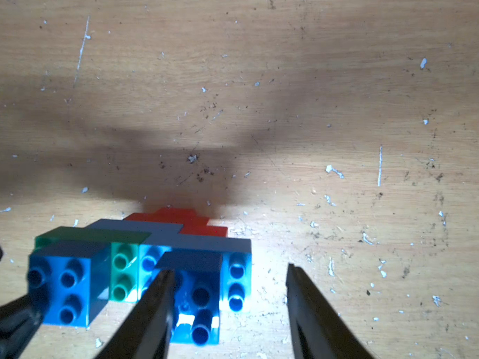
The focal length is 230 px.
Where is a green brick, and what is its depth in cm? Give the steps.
Location: (63, 233)
Edge pixels: (35, 237), (142, 241)
Apparent size = sqrt((142 - 35)^2 + (241 - 237)^2) = 107 px
Real size: about 5.7 cm
Distance from the camera = focal length * real size / apparent size = 230 * 5.7 / 107 = 12.3 cm
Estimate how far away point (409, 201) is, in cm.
19.2
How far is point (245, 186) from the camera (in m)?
0.20
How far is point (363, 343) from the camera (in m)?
0.19
